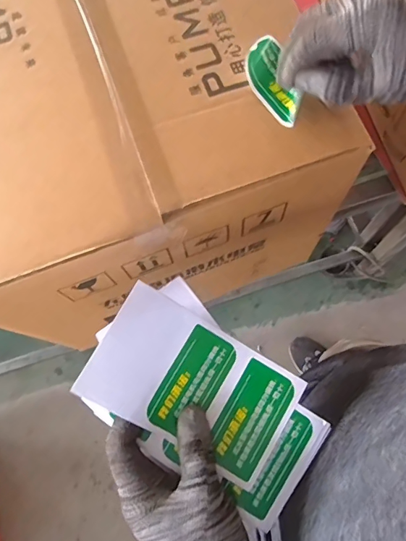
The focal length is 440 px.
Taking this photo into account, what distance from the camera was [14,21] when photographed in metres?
0.403

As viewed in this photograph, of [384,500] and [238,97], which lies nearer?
[384,500]

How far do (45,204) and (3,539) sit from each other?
130.5 cm

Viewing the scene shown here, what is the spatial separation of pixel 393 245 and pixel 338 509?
101.7 cm

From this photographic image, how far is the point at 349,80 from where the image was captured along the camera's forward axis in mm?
313

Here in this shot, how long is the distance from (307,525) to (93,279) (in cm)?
25.8

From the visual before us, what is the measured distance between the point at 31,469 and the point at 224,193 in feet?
4.418

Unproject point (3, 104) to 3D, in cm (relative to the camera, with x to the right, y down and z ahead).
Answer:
(-17.3, -14.7, 38.3)

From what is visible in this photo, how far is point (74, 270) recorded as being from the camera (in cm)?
36.9

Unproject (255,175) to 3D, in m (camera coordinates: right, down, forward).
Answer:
(0.043, -0.079, 0.353)

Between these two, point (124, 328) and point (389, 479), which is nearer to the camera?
point (389, 479)

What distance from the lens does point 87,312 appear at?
0.496 meters

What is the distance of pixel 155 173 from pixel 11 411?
128.5cm

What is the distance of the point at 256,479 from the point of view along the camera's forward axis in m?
0.350

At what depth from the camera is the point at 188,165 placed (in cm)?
35.4

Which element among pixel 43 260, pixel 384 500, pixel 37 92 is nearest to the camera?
pixel 384 500

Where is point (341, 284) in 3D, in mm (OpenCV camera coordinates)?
(462, 39, 1453)

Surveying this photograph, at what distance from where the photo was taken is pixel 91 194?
355 mm

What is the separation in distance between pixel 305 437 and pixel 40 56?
0.397 meters

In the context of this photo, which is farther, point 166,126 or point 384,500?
point 166,126

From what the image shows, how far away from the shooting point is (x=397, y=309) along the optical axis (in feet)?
4.778

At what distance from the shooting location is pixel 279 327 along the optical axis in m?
1.478

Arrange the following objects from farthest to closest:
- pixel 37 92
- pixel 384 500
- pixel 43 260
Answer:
pixel 37 92
pixel 43 260
pixel 384 500
